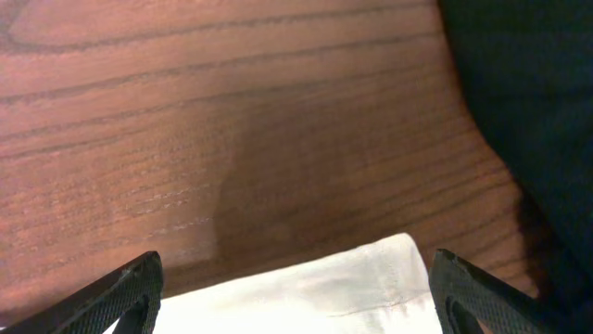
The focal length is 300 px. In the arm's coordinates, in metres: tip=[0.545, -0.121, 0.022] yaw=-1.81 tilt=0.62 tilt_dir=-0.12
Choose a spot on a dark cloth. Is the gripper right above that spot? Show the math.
Dark cloth: pixel (528, 110)
Spot straight below the gripper: (299, 263)
Offset right in the picture ≈ 0.088 m
Offset up in the picture ≈ 0.060 m
Picture right, in the arm's axes = (cos(yaw), sin(yaw)) = (cos(-1.81), sin(-1.81)) = (-0.237, -0.972)
Picture up, in the arm's axes = (-sin(yaw), cos(yaw)) = (0.972, -0.237)
Move = offset right × picture right + offset up × picture up = 0.088 × (-0.237, -0.972) + 0.060 × (0.972, -0.237) = (0.037, -0.100) m
Target = tip + move = (0.545, -0.121) + (0.037, -0.100) = (0.582, -0.221) m
Distance to move = √(0.037² + (-0.100)²) = 0.107 m
Lined up (within 0.02 m)? 0.107 ≥ 0.02, so no
